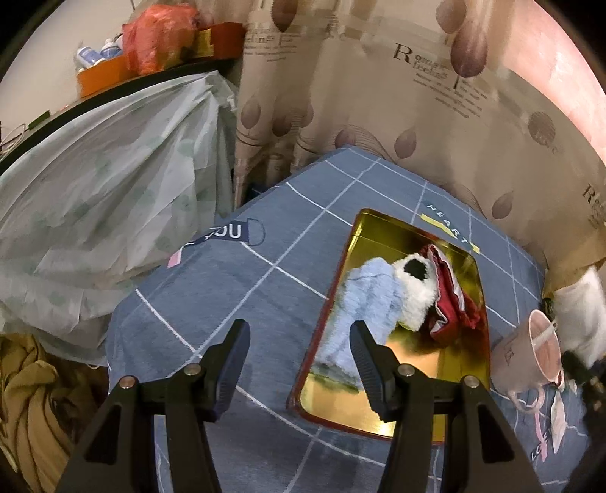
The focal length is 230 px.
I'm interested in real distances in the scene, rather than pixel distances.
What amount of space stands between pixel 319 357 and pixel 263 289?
0.316 feet

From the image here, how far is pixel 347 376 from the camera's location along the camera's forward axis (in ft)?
0.55

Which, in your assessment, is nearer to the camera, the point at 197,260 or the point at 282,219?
the point at 197,260

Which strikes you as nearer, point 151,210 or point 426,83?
point 426,83

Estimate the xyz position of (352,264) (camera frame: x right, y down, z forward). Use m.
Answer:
(0.063, 0.003, 0.271)

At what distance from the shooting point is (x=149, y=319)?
0.19 meters

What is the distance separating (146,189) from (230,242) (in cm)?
43.8

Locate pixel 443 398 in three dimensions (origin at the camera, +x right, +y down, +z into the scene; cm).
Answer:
(5.2, 4.9, 6.1)

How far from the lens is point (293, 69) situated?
17.19 inches

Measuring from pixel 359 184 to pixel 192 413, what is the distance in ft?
1.36

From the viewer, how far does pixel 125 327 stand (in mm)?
178

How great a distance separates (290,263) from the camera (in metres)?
0.26

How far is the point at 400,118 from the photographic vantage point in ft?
1.36

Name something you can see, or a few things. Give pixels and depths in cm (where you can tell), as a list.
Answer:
- red cloth [454,300]: 19.4 cm
- plastic-draped table [94,190]
- pink mug [538,353]
- patterned curtain [378,95]: 40.5 cm
- blue checked bed cover [265,273]: 24.8 cm
- gold metal tray [344,404]: 17.0 cm

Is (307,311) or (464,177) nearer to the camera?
(307,311)

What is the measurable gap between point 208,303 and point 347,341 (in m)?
0.14

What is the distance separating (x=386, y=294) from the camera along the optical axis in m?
0.19

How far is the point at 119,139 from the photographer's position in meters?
0.36
